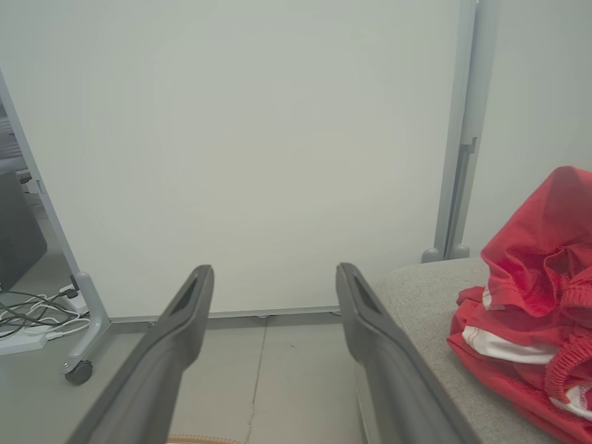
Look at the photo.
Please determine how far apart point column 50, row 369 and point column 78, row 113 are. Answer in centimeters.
about 70.9 centimeters

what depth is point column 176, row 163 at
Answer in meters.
about 0.692 meters

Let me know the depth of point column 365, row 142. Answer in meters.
about 0.694 meters

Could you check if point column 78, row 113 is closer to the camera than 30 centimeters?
nope

